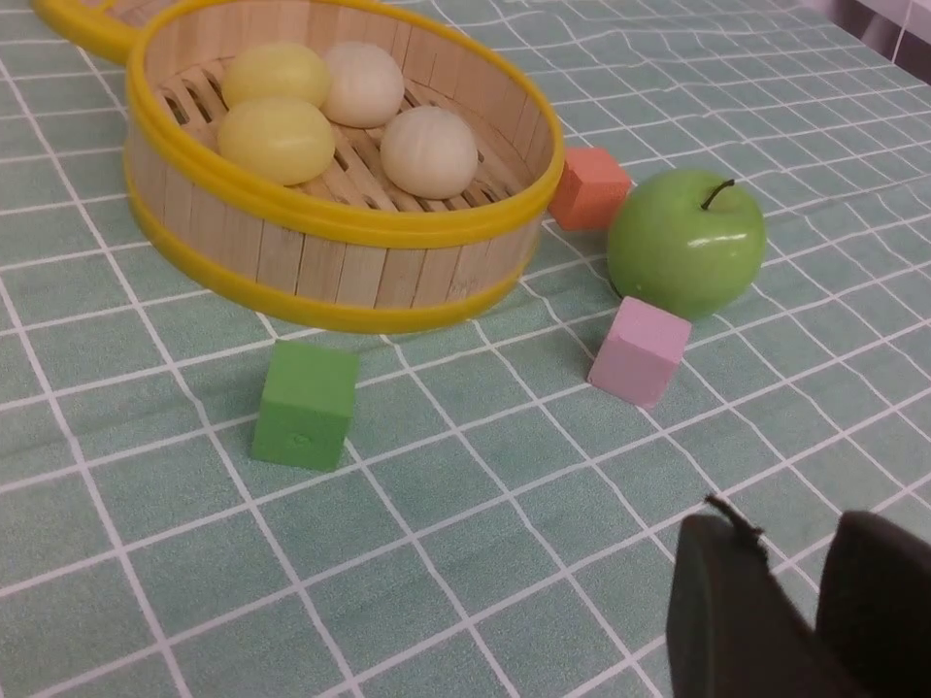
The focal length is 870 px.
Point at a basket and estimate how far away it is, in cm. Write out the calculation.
Position in the image: (349, 257)
Opposite edges: (124, 166), (562, 166)
Size in the image = 562 − 124 = 438 px
Physical size ≈ 20.9 cm
Depth = focal length × physical size ÷ size in the image = 870 × 20.9 ÷ 438 = 41.5 cm
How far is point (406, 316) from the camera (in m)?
0.41
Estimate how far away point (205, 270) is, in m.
0.40
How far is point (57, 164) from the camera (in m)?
0.44
